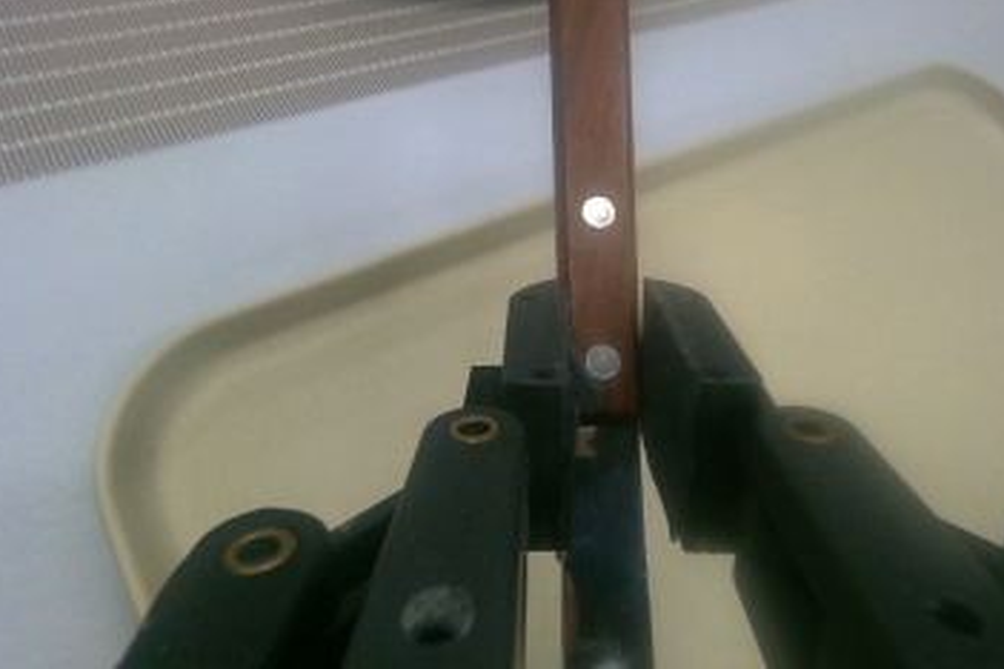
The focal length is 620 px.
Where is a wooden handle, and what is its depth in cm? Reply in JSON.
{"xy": [602, 227], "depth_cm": 10.2}
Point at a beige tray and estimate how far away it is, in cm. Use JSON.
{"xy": [913, 253], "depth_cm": 23.5}
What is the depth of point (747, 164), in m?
0.235
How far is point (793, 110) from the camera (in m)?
0.243
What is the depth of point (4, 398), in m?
0.140
